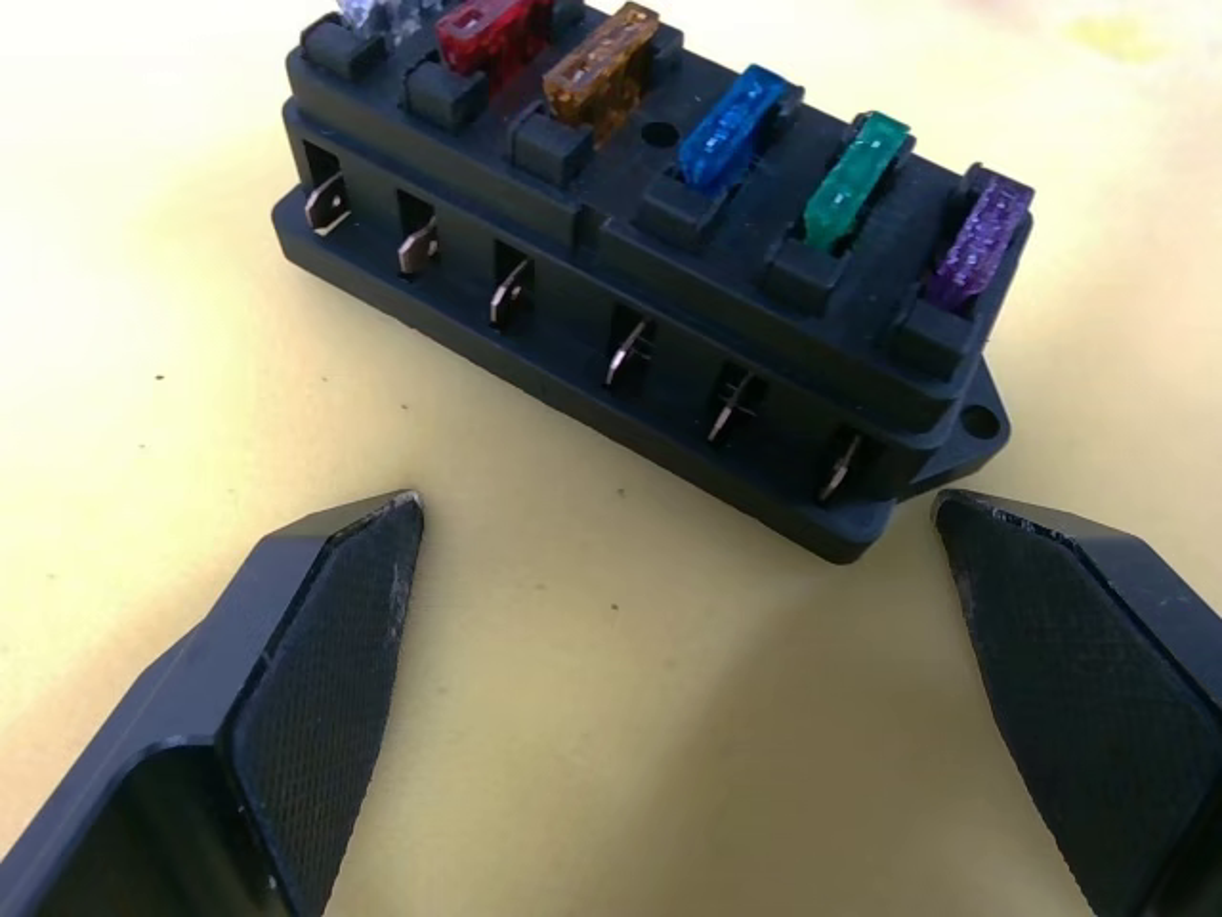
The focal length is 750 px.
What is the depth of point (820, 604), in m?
0.10
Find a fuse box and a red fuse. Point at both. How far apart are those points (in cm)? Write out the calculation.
Fuse box: at (722, 272), depth ≈ 8.7 cm
Red fuse: at (493, 37), depth ≈ 9.3 cm
Difference across the image ≈ 4.2 cm
Depth difference = 9.3 − 8.7 = 0.6 cm
Straight-line distance = √(difference across the image² + depth difference²) = √(4.2² + 0.6²) = 4.2 cm
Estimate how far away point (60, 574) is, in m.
0.09
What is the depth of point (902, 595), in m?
0.10
